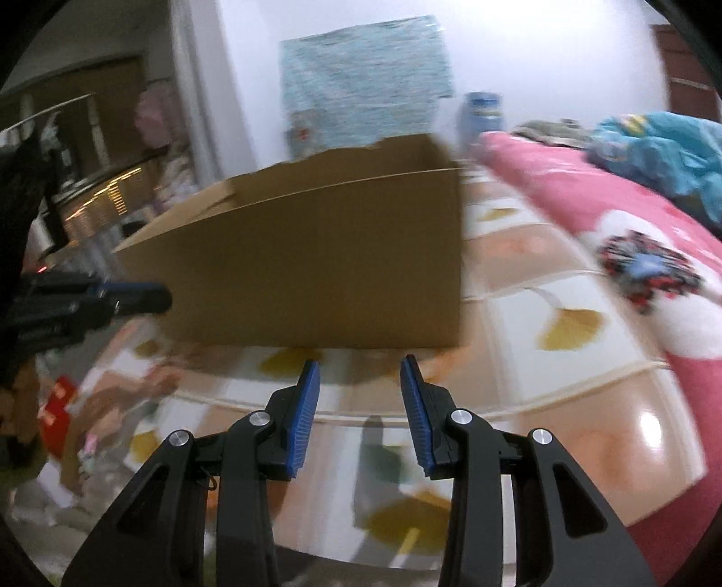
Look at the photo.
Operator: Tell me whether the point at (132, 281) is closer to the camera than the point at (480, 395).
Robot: No
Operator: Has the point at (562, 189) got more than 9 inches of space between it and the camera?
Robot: Yes
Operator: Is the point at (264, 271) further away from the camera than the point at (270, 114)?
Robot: No
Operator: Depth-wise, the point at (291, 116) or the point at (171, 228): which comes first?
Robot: The point at (171, 228)
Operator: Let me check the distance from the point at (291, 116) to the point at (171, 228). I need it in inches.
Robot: Approx. 81.1 inches
